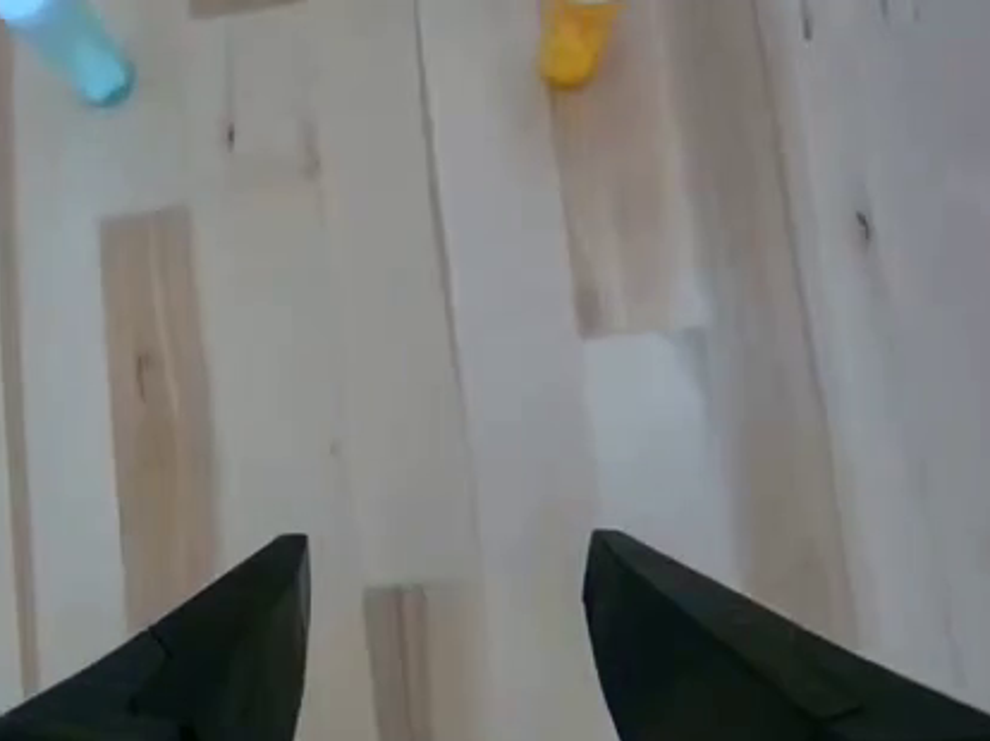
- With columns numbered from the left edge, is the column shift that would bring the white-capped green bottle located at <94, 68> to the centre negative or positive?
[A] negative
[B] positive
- B
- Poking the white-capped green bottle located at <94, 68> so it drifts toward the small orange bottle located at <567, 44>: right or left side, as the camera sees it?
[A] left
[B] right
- A
